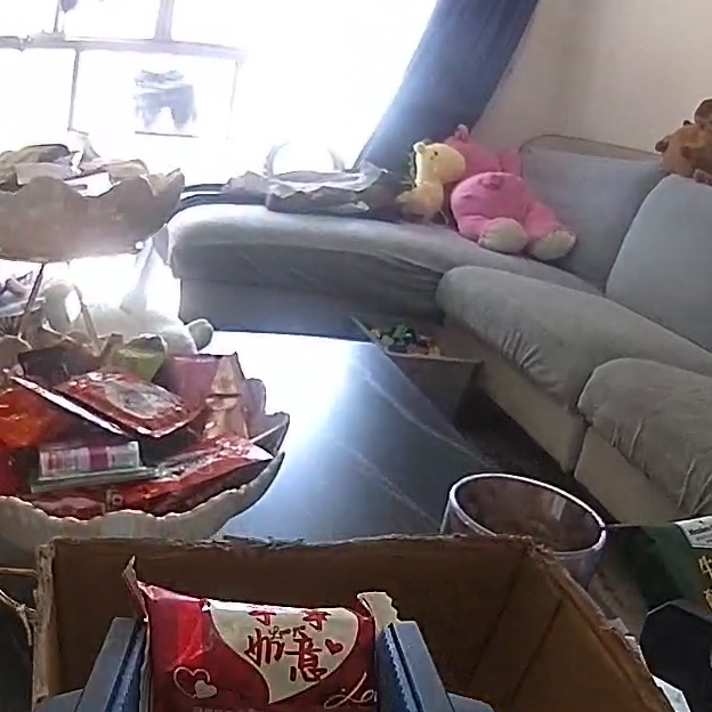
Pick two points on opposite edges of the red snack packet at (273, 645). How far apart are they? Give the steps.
Actual span ≈ 3.8 cm
Edges: (149, 658), (373, 635)
Span in pixels = √((373 - 149)² + (658 - 635)²) = 225 px
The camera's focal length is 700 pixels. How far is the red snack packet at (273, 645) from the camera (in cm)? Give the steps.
Depth = focal length × actual span / span in pixels = 700 × 3.8 / 225 = 11.8 cm
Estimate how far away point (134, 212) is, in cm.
46.6
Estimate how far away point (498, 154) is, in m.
2.485
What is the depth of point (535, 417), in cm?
146.0
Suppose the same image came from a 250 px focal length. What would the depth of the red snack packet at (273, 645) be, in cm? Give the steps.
Depth = focal length × actual span / span in pixels = 250 × 3.8 / 225 = 4.2 cm
